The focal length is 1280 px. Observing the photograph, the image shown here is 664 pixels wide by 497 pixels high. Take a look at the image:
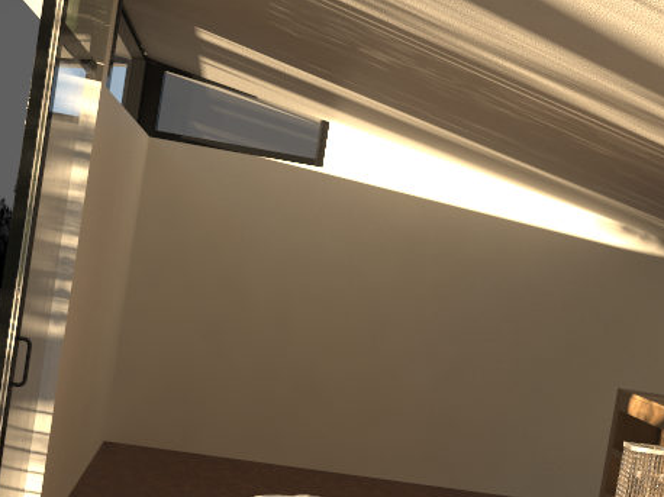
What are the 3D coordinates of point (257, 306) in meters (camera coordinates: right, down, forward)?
(-0.48, 0.38, 8.45)

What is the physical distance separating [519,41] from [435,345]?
4410mm

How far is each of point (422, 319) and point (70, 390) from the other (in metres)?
3.14

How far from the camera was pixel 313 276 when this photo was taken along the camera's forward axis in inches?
333

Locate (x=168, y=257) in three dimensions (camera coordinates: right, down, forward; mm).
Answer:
(-1043, 62, 8396)

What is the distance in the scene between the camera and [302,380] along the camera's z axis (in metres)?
8.47

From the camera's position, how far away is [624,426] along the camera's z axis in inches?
265

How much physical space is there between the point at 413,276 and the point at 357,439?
45.5 inches

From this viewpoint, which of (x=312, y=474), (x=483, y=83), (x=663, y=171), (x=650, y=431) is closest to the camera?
(x=483, y=83)

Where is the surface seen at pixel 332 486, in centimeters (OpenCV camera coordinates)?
(0, 149, 797)

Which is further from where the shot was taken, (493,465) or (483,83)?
(493,465)

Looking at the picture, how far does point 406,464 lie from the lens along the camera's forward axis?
8.53m

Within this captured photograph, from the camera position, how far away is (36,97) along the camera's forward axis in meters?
4.44

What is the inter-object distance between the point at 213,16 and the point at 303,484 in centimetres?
316

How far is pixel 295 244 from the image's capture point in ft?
27.7

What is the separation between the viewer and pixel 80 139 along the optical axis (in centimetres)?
528

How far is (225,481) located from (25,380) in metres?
3.39

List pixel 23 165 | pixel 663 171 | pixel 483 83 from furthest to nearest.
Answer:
pixel 663 171 > pixel 483 83 > pixel 23 165

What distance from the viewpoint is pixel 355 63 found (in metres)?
5.90

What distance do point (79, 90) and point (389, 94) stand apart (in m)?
1.93

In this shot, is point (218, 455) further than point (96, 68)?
Yes

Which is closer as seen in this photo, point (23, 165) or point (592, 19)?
point (592, 19)

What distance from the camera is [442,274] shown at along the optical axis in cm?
853
